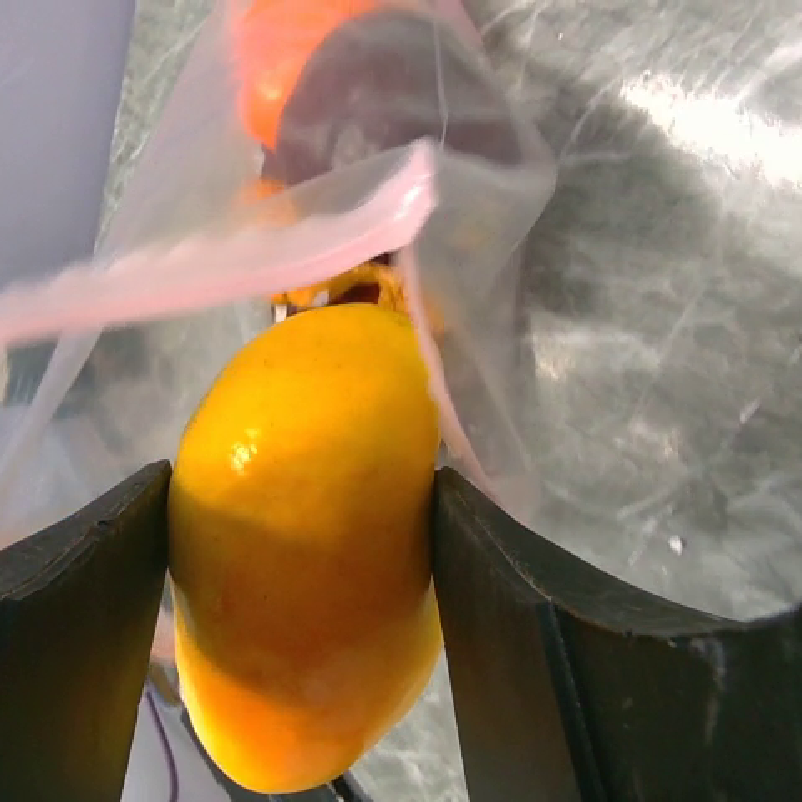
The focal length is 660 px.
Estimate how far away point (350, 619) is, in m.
0.123
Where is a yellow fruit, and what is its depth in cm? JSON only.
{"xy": [308, 627], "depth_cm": 12.2}
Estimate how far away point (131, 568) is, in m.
0.114
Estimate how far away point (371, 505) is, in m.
0.123
